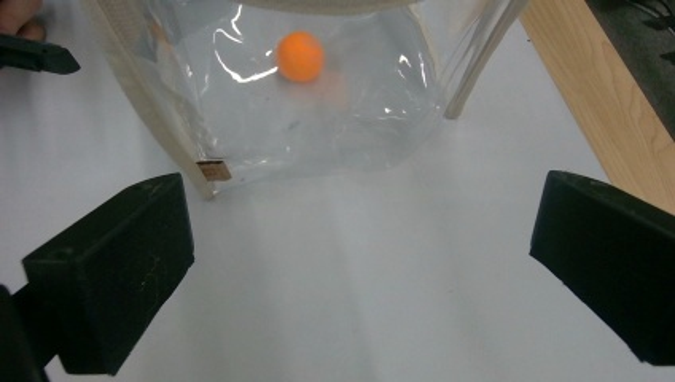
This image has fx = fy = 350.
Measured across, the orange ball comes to 4.1 cm.
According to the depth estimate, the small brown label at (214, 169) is 23.7 cm from the camera.
